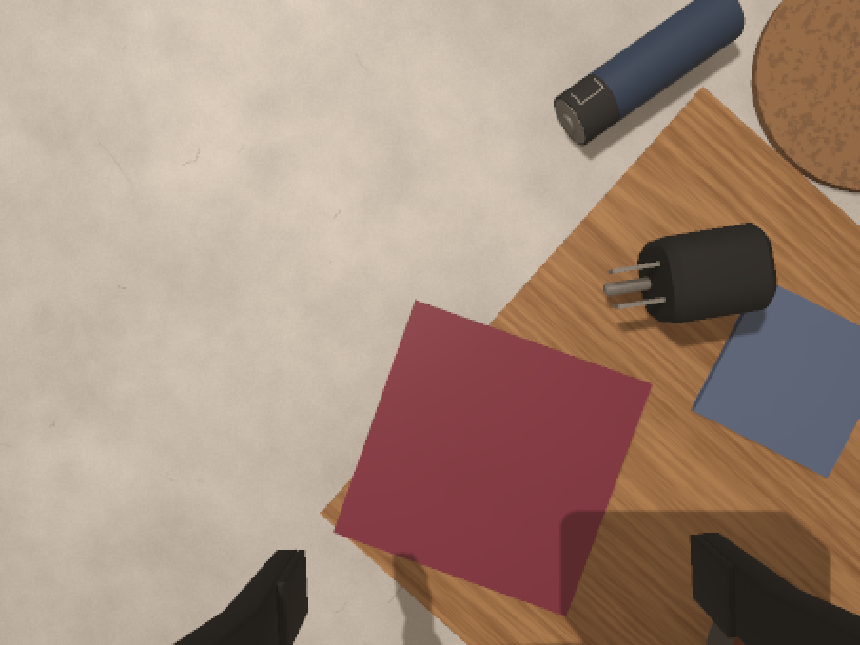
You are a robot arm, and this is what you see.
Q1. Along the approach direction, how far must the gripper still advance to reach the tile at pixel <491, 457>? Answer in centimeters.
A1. 8.1 centimeters

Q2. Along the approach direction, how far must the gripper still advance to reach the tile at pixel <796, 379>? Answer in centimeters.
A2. 7.8 centimeters

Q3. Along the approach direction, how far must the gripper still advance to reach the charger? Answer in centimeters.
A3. 4.3 centimeters

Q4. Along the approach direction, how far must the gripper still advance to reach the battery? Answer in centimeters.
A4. 5.9 centimeters

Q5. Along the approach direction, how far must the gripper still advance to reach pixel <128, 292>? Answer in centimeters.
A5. 8.4 centimeters

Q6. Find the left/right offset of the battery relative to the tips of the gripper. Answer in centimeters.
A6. right: 6.0 centimeters

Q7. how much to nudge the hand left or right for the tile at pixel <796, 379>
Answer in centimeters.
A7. right: 12.4 centimeters

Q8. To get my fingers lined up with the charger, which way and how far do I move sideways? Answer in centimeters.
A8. right: 7.1 centimeters

